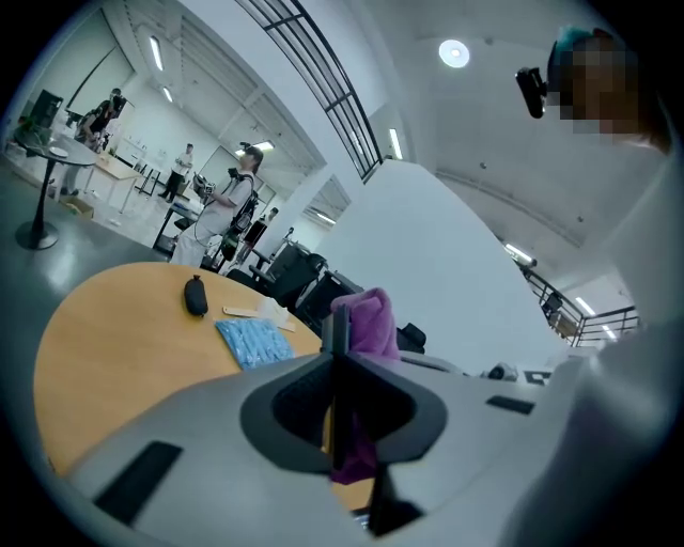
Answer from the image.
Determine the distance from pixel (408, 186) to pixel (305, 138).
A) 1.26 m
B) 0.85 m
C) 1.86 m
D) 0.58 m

C

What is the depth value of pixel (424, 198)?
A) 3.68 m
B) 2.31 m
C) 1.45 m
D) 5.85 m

B

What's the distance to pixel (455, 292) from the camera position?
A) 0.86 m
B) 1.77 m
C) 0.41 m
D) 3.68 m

B

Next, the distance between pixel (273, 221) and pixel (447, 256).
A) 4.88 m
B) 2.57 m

B

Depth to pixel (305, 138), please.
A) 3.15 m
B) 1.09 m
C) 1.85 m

C

